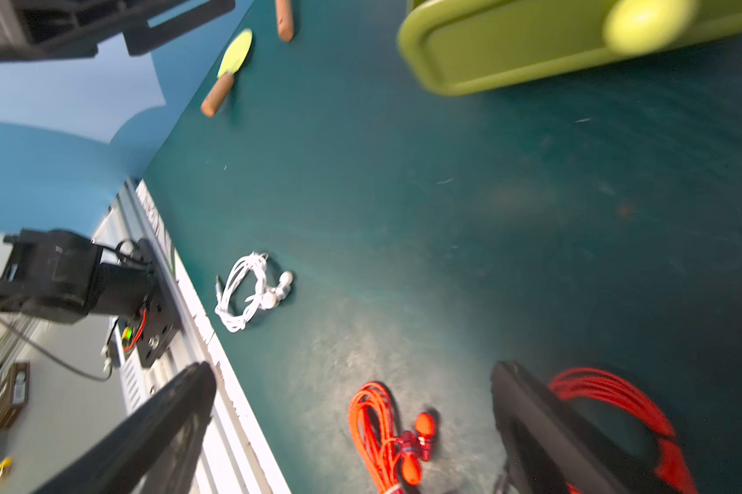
| side offset the pale green round knob | right by 4.7 in |
| fingertips to the pale green round knob along approach axis | 2.9 in |
